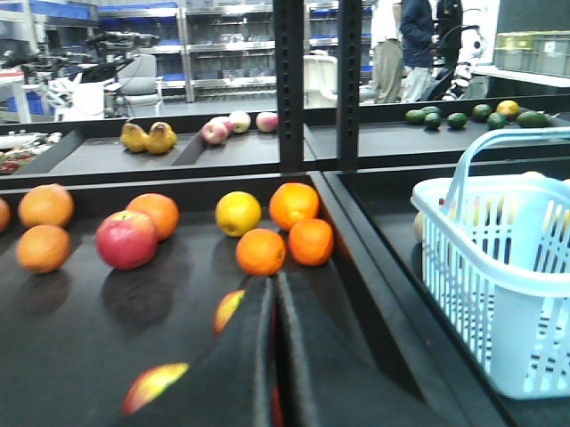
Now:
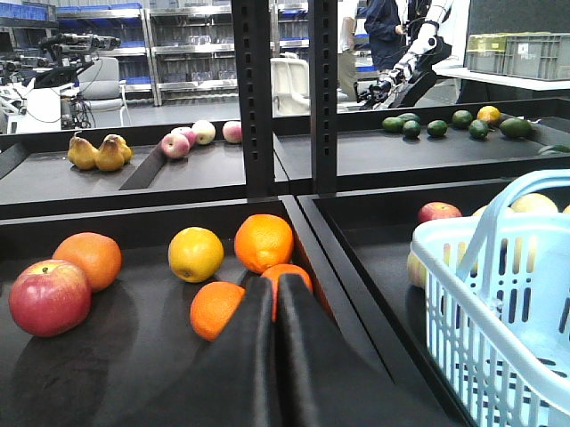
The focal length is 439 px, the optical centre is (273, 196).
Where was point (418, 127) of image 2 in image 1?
[438, 119]
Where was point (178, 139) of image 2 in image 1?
[217, 126]
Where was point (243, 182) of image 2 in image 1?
[276, 161]
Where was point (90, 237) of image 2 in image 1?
[154, 196]
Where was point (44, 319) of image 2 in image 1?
[124, 253]
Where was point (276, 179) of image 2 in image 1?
[305, 159]
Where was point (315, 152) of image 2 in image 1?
[340, 135]
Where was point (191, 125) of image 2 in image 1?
[228, 115]
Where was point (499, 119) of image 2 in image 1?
[517, 113]
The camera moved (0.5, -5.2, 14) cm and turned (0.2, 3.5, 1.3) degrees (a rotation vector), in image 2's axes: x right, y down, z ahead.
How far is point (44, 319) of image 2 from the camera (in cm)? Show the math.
Match in image 1: (124, 253)
Lens distortion: small
Without the rotation = (124, 253) rotated by (-0.2, -3.5, -1.3) degrees = (95, 260)
Shift in y = 260 − 319 = -59 px
Pixels from centre = 260 − 196 = 64 px
Depth = (focal length × move down − pixels from centre × move ahead) / shift = (439 × (-5.2) − 64 × 14) / (-59) = (-2282.8 − 896) / (-59) = -3178.8 / (-59) = 53.9 cm
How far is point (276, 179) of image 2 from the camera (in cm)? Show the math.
Match in image 1: (305, 159)
Lens distortion: small
Without the rotation = (305, 159) rotated by (-0.2, -3.5, -1.3) degrees = (277, 160)
Shift in y = 160 − 179 = -19 px
Pixels from centre = 160 − 196 = -36 px
Depth = (focal length × move down − pixels from centre × move ahead) / shift = (439 × (-5.2) − (-36) × 14) / (-19) = (-2282.8 − (-504)) / (-19) = -1778.8 / (-19) = 93.6 cm
